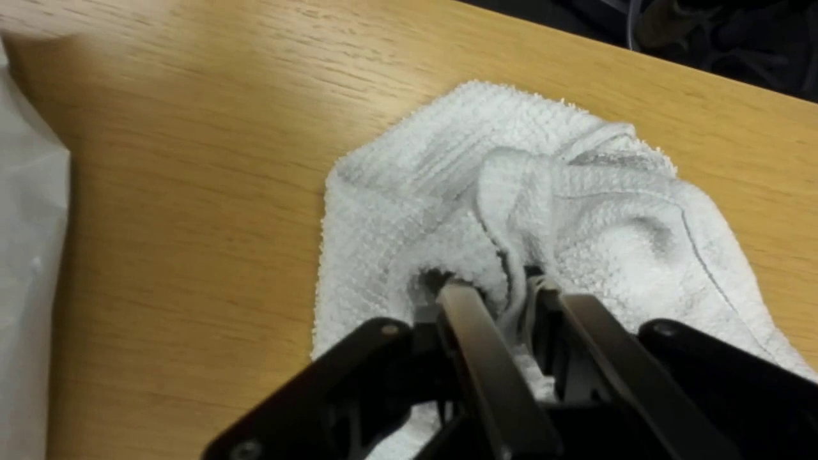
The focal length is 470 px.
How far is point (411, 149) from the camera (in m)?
0.187
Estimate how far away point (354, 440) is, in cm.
9.7
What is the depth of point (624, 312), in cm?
17.2
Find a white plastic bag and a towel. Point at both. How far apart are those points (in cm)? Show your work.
White plastic bag: pixel (32, 151), depth ~ 14.8 cm
Towel: pixel (503, 184), depth ~ 16.5 cm
Gap in the image plane ~ 15.2 cm
Depth gap = 16.5 - 14.8 = 1.7 cm
Total distance = sqrt(gap in the image plane**2 + depth gap**2) = sqrt(15.2**2 + 1.7**2) = 15.3 cm
